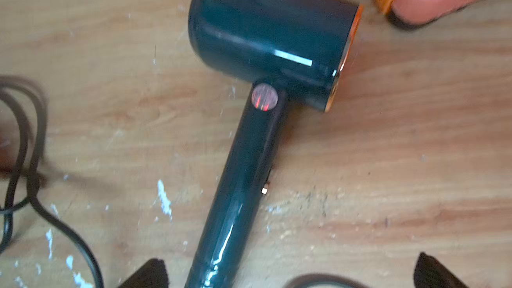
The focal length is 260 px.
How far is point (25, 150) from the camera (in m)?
0.232
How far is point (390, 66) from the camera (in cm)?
23.1
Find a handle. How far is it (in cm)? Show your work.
Location: (231, 216)
Edge pixels: (214, 199), (255, 213)
Span in pixels = √((255 − 214)² + (213 − 199)²) = 43 px
Actual span ≈ 3.0 cm
Depth = focal length × actual span ÷ span in pixels = 260 × 3.0 ÷ 43 = 18.1 cm
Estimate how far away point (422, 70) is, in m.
0.229
